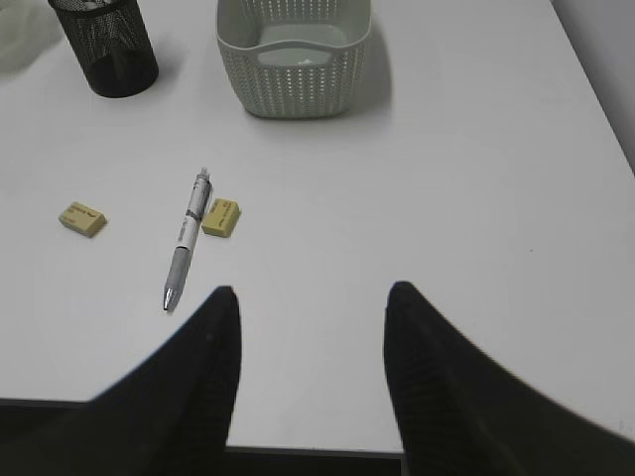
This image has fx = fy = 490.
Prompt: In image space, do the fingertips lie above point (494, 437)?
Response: yes

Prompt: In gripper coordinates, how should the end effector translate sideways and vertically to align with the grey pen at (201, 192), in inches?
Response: 3.7 left, 3.2 down

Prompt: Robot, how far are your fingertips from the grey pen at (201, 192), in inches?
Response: 12.9

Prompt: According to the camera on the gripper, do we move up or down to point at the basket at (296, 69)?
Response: up

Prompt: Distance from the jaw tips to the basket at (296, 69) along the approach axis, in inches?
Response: 14.0

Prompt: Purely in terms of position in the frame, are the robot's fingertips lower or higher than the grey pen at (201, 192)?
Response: lower

